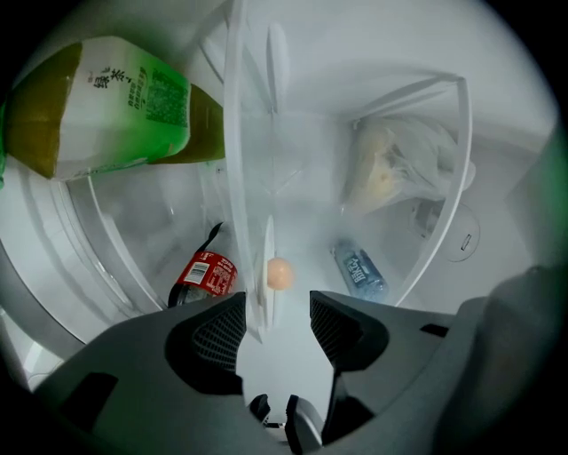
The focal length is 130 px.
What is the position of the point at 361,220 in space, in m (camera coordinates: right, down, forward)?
(0.244, -0.019, 0.373)

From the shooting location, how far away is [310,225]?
0.39m

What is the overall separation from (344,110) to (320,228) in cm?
30.8

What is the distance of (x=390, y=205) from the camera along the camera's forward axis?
0.34 m

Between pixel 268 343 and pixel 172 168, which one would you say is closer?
pixel 268 343

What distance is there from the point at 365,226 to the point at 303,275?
24.7cm

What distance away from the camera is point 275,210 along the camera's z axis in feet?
1.23

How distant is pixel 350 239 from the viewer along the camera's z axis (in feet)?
1.28

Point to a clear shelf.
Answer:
(237, 178)

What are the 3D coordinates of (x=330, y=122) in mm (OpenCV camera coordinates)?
(113, -244, 254)

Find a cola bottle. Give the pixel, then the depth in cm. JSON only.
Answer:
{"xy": [202, 273], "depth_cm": 20.3}

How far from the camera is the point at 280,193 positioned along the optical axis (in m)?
0.35

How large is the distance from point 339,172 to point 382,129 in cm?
14.5

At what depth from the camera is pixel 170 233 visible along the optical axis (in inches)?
14.44

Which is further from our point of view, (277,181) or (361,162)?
(277,181)

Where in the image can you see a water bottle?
(359, 269)

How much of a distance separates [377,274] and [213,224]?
0.45 metres

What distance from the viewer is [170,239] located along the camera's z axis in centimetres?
36.8

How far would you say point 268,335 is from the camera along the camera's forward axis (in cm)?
22.0

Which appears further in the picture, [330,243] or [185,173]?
[330,243]
